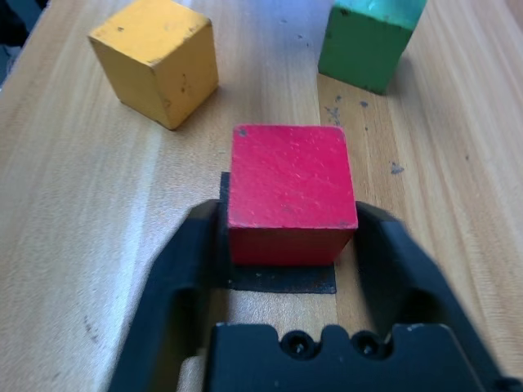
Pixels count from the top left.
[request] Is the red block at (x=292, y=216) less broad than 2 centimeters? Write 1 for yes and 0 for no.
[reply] 0
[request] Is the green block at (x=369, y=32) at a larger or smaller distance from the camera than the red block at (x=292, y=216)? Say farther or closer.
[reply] farther
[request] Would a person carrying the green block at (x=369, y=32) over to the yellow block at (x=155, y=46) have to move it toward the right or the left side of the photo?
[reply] left
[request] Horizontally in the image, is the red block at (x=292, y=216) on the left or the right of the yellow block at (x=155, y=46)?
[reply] right
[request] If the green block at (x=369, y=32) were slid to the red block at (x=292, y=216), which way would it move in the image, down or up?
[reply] down
